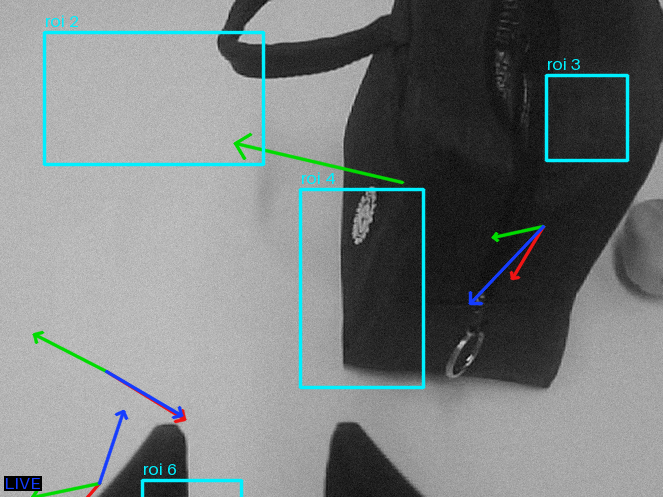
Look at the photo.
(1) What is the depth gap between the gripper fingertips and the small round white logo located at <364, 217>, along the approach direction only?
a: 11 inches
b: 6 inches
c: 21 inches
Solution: a: 11 inches
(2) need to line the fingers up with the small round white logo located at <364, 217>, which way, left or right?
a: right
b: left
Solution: a: right
